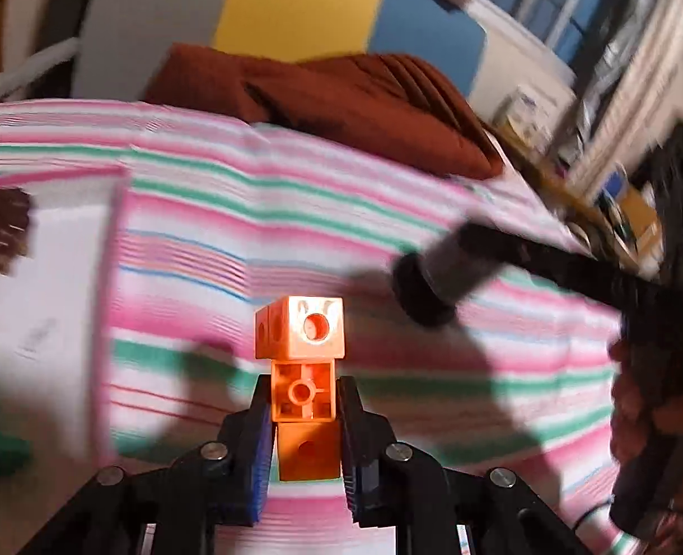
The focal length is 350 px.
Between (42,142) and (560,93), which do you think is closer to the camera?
(42,142)

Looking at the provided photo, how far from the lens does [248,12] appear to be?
643 millimetres

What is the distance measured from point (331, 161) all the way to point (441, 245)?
0.694 ft

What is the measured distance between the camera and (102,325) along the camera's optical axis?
0.470 ft

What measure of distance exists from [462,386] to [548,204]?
1108 millimetres

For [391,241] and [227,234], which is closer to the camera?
[227,234]

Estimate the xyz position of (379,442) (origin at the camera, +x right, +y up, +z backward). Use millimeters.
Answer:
(11, -43, -82)

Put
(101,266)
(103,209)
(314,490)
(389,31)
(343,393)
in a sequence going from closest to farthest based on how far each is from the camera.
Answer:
(343,393) → (314,490) → (101,266) → (103,209) → (389,31)

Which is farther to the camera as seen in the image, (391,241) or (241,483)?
(391,241)

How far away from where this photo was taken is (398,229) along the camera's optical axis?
1.049 feet

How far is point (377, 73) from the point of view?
53.7 centimetres

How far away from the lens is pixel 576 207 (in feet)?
3.353

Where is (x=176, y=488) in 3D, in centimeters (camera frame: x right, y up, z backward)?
(-3.4, -4.4, -5.6)

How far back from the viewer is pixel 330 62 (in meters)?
0.555

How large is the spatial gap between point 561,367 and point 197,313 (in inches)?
13.16

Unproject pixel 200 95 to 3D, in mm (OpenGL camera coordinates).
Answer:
(-161, 221, -344)

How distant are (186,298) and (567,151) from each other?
1.779 m

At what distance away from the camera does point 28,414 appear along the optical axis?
9.6cm

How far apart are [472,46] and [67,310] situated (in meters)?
1.145

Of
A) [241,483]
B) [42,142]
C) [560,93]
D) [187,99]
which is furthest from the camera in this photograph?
[560,93]

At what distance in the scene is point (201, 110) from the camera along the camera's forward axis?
354 mm

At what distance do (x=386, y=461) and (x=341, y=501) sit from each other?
88mm

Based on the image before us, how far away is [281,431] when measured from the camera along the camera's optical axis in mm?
99
